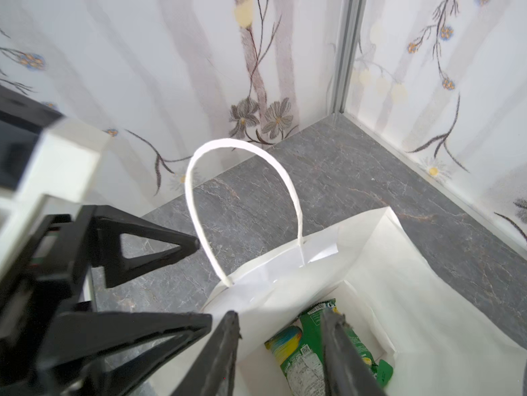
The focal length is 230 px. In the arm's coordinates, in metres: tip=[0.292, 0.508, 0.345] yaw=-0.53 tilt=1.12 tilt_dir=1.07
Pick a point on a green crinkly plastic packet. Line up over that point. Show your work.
Green crinkly plastic packet: pixel (302, 352)
Where the gripper would land: (290, 363)
Offset right in the picture ≈ 0.018 m
Offset up in the picture ≈ 0.011 m
Picture right, in the arm's axes = (cos(yaw), sin(yaw)) = (cos(-0.53), sin(-0.53)) = (0.863, -0.506)
Picture up, in the arm's axes = (-sin(yaw), cos(yaw)) = (0.506, 0.863)
Move = offset right · picture right + offset up · picture up = 0.018 · (0.863, -0.506) + 0.011 · (0.506, 0.863) = (0.021, 0.000) m
Target = tip + move = (0.292, 0.508) + (0.021, 0.000) = (0.313, 0.508) m
Length of the move = √(0.021² + 0.000²) = 0.021 m
Lined up before moving (within 0.02 m)? 0.021 ≥ 0.02, so no
